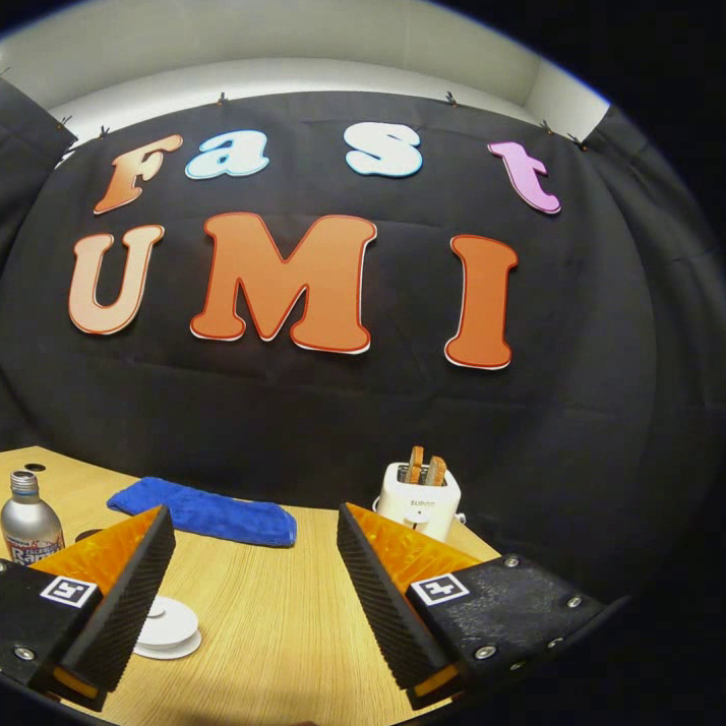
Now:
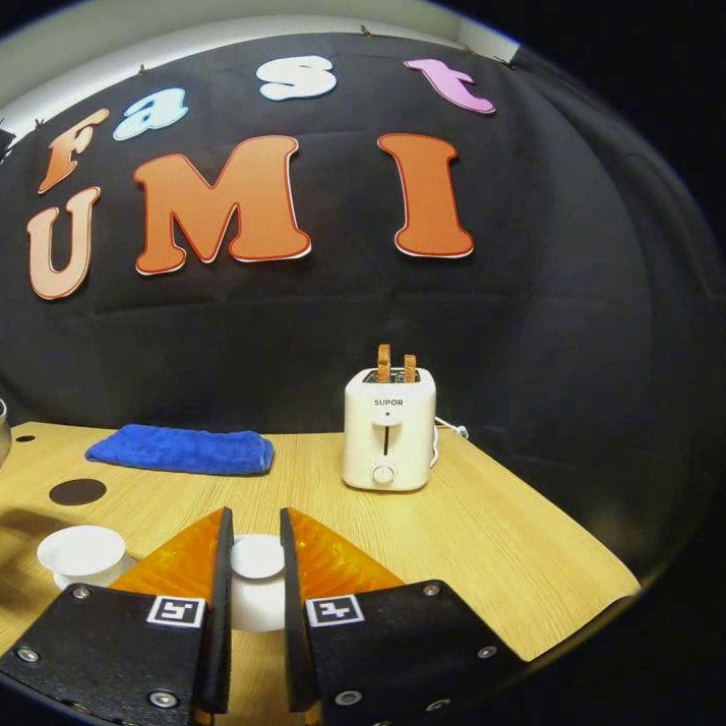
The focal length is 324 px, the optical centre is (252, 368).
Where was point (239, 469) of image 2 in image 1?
[268, 541]
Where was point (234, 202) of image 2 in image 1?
[304, 284]
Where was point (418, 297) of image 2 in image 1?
[452, 401]
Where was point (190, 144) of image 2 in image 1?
[267, 204]
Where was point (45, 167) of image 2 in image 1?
[105, 185]
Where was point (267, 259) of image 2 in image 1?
[326, 350]
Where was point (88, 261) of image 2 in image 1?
[138, 305]
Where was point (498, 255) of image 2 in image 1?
[529, 366]
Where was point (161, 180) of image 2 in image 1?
[232, 239]
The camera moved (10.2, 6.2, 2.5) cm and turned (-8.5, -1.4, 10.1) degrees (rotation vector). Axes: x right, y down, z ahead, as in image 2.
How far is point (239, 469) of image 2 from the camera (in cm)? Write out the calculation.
In image 1: (268, 541)
Lens distortion: too large to triangulate
Estimated depth: about 45.9 cm
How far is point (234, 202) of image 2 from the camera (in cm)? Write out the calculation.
In image 1: (304, 284)
Lens distortion: too large to triangulate
Estimated depth: about 52.4 cm
